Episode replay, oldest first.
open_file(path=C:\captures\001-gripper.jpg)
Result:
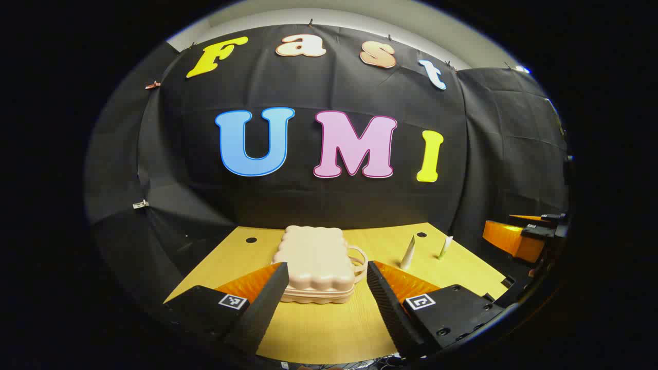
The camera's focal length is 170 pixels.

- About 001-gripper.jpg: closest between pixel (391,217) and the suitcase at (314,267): suitcase at (314,267)
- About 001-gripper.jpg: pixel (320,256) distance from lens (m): 0.41
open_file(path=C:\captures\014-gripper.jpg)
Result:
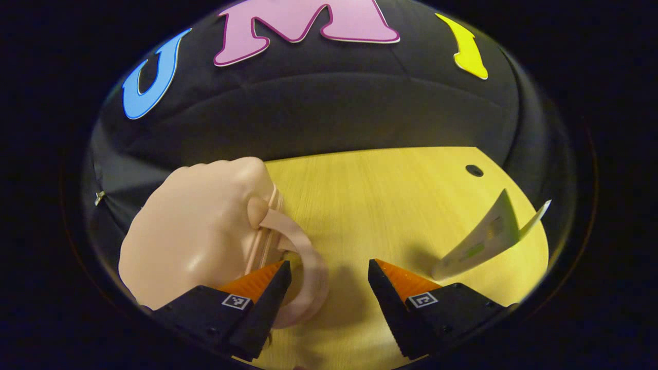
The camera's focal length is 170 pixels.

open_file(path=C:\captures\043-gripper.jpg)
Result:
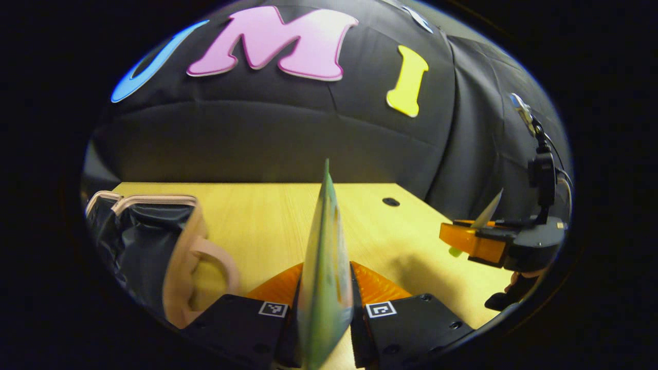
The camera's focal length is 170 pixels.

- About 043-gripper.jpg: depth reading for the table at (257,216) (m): 0.31
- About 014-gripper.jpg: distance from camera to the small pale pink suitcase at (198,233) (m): 0.11
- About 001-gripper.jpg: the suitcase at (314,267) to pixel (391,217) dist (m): 0.58
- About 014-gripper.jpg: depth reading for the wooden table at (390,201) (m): 0.29
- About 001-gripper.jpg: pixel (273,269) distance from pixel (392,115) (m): 0.75
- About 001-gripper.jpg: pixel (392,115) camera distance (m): 0.63
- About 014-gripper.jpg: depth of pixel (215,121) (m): 0.30
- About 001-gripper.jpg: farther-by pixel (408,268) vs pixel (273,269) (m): 0.37
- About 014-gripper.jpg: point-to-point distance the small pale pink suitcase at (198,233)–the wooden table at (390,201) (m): 0.29
